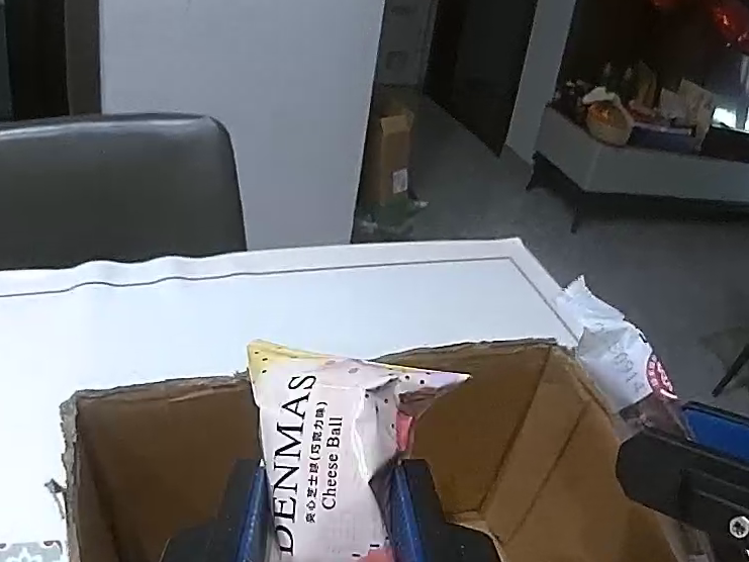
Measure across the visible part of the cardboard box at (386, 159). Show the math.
Actual size ≈ 28.7 cm
Endpoints: (382, 204), (394, 93)
Size in pixels = √((394 - 382)² + (204 - 93)²) = 112 px
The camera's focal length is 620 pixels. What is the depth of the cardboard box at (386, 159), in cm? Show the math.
Depth = focal length · actual size / size in pixels = 620 · 28.7 / 112 = 158.9 cm
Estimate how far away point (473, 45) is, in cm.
295.1
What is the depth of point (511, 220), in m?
2.296
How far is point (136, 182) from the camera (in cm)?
58.6
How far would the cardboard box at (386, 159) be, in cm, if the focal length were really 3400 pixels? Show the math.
Depth = focal length · actual size / size in pixels = 3400 · 28.7 / 112 = 871.2 cm
